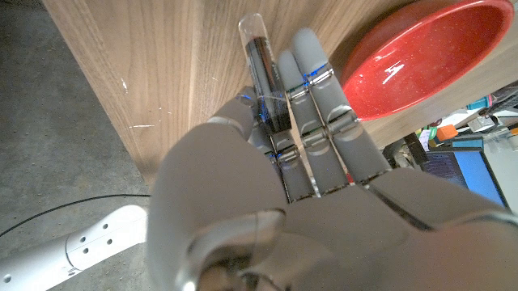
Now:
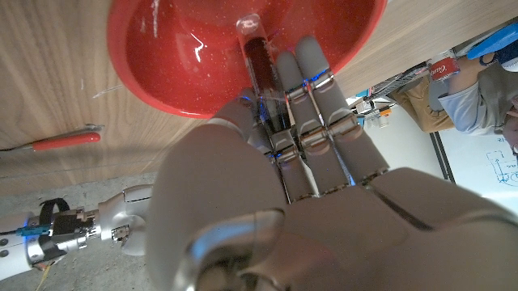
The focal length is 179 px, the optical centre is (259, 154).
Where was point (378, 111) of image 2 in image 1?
[507, 130]
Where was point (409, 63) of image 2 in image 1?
out of view
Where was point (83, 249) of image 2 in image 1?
hidden
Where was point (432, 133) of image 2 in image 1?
out of view
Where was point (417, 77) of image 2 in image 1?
out of view
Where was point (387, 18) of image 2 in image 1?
out of view
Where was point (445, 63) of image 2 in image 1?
out of view
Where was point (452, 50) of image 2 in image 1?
out of view
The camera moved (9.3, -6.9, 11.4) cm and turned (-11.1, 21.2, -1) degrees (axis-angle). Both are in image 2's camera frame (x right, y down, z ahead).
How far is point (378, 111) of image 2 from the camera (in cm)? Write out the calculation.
In image 1: (507, 130)
Lens distortion: small
With the camera's turn undone = (507, 130) rotated by (11.1, -21.2, 1) degrees = (380, 109)
Disparity in x = 380 - 378 = 2 px, too small to triangulate
Estimated depth ≈ 158.2 cm
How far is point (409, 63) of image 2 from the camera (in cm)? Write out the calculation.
In image 1: out of view, so can't triangulate
Estimated depth ≈ 33.4 cm
